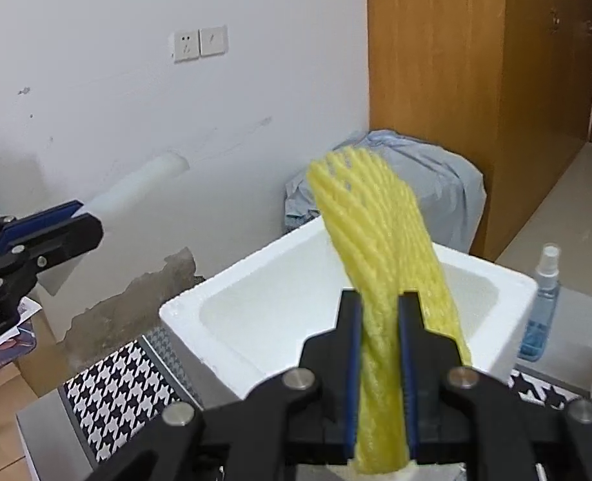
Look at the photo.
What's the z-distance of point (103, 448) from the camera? 0.319 metres
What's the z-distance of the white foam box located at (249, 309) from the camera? 0.275 metres
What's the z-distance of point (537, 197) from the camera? 1.891 metres
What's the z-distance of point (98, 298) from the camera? 1.105 metres
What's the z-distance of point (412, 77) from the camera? 1.383 metres
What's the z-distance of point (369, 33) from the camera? 1.433 metres
